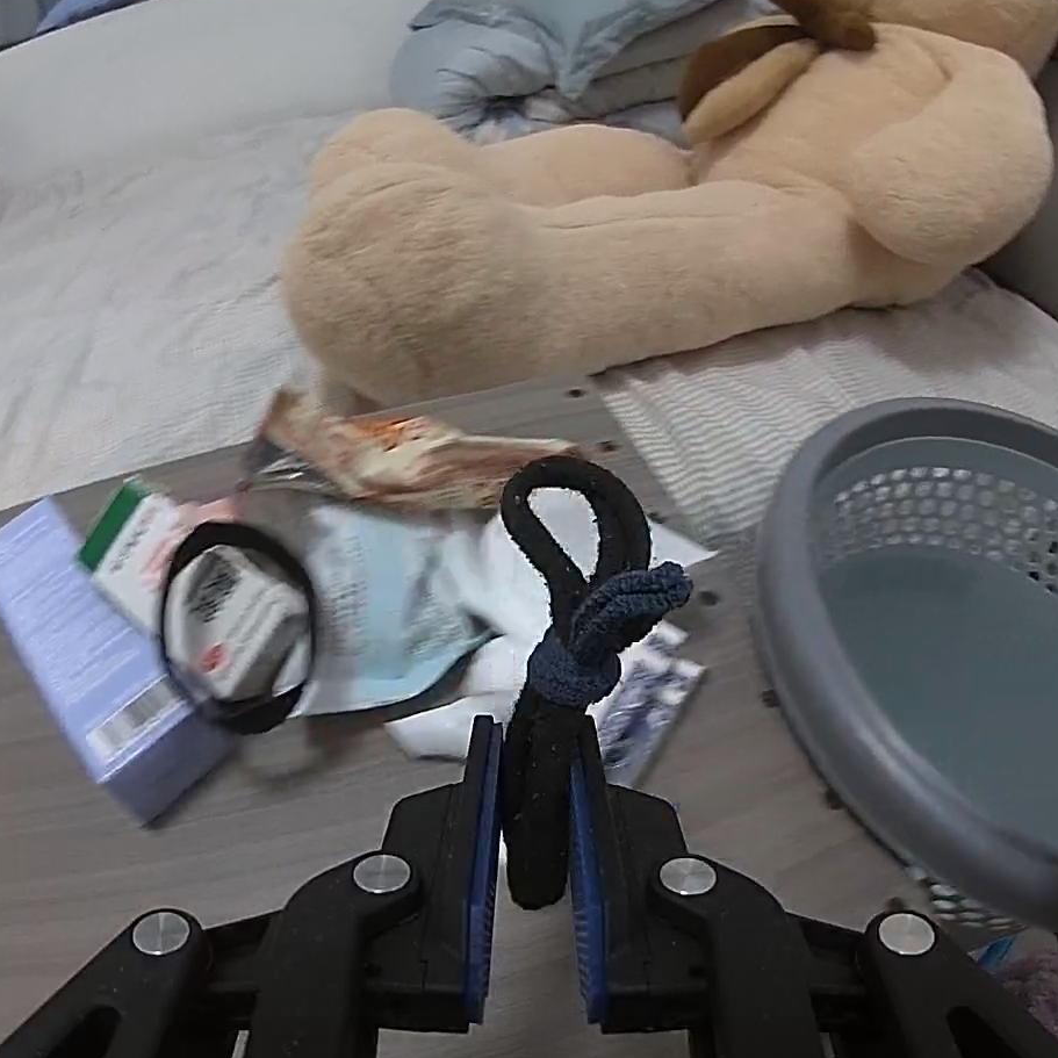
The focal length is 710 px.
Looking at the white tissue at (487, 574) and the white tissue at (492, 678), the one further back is the white tissue at (487, 574).
